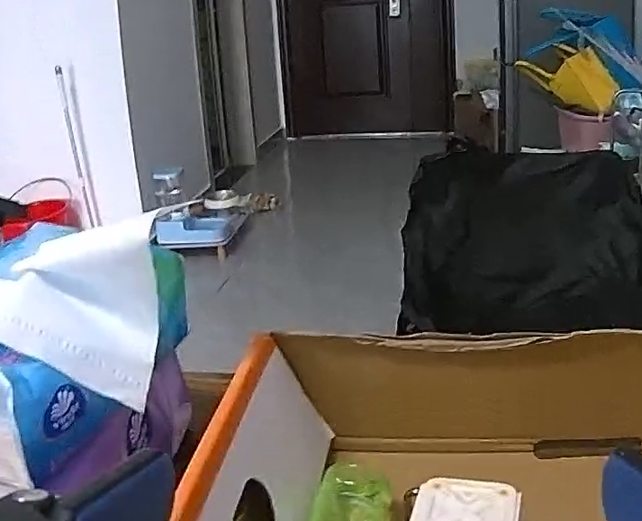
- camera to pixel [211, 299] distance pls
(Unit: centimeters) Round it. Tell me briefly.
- The camera is separated from pixel [211, 299] by 235 cm.
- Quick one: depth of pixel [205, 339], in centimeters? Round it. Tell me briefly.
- The distance from the camera to pixel [205, 339] is 209 cm.
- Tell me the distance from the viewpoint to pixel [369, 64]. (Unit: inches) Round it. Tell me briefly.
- Looking through the camera, pixel [369, 64] is about 174 in away.
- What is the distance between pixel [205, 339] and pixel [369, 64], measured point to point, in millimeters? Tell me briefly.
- Pixel [205, 339] and pixel [369, 64] are 2882 mm apart.
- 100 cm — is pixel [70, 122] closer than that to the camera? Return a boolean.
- False
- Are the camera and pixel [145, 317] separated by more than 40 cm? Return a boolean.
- False
